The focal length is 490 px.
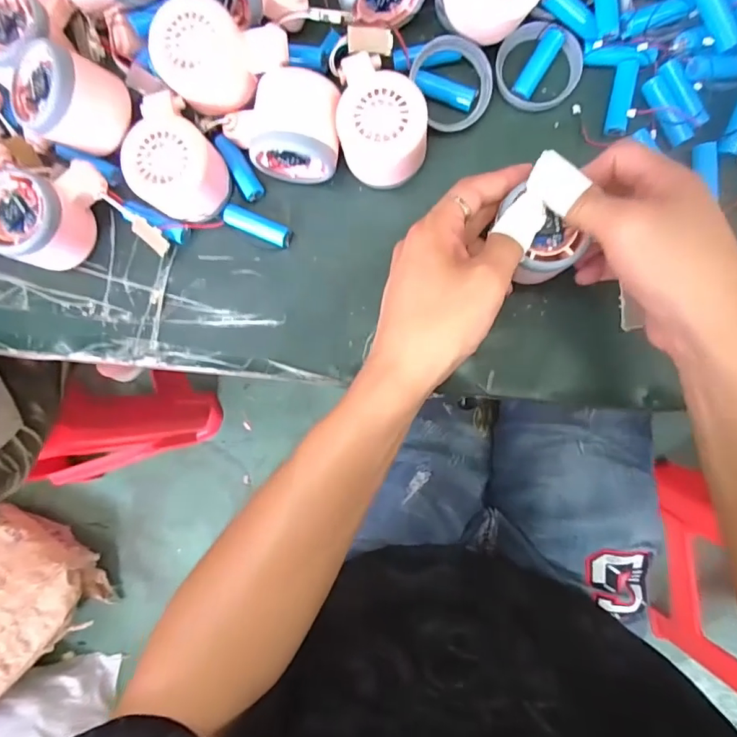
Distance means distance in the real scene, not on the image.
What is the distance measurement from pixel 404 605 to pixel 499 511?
0.15 metres

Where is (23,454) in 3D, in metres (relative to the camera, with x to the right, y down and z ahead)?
(-0.420, 0.104, 0.609)

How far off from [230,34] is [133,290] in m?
0.19

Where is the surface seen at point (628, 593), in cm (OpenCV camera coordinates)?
(23.2, 20.1, 44.1)

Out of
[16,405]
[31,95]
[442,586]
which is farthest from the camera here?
[16,405]

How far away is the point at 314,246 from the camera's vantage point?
0.37 meters

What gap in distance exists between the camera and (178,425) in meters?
1.06

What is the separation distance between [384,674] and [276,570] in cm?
12.2

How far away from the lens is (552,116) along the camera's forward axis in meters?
0.35

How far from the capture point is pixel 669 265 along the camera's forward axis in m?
0.25

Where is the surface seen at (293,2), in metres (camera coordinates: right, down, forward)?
(-0.052, -0.255, 0.340)

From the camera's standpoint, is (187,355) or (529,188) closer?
(529,188)

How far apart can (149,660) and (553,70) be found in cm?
46.4

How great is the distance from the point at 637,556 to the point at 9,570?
1.13 meters

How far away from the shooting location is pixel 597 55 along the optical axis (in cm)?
33.7

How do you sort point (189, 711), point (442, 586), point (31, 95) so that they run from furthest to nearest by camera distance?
point (442, 586) → point (31, 95) → point (189, 711)

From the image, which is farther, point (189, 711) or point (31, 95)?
point (31, 95)

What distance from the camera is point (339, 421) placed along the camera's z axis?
0.28 meters

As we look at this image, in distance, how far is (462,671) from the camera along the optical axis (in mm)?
342

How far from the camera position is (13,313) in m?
0.38

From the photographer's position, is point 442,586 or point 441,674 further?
point 442,586

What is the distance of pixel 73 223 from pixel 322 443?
0.24 metres

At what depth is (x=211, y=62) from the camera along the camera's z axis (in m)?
0.31
